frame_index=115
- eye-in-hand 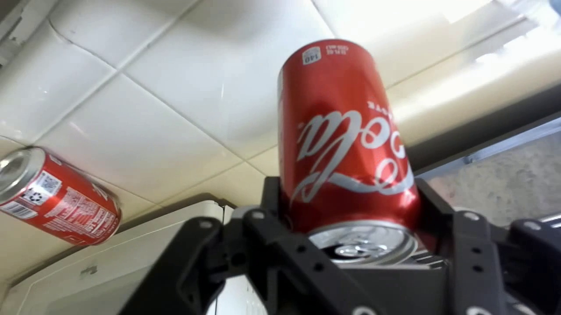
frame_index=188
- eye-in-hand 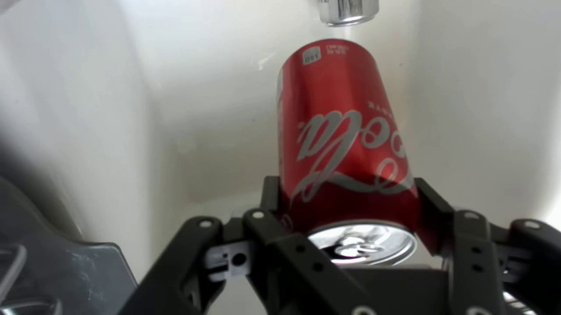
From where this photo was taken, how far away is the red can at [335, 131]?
Around 14.3 centimeters.
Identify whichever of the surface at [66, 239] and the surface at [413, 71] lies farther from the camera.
The surface at [413, 71].
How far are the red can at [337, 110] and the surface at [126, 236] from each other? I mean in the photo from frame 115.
Around 38.7 centimeters.
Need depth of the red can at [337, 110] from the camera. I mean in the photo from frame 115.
Around 14.7 centimeters.
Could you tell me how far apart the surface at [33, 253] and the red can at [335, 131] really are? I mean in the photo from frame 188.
Around 15.5 centimeters.
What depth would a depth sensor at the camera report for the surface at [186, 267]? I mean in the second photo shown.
Around 9.2 centimeters.
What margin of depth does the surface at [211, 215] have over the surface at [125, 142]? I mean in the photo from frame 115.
Around 5.0 centimeters.
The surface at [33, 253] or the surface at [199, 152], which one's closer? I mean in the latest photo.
The surface at [33, 253].
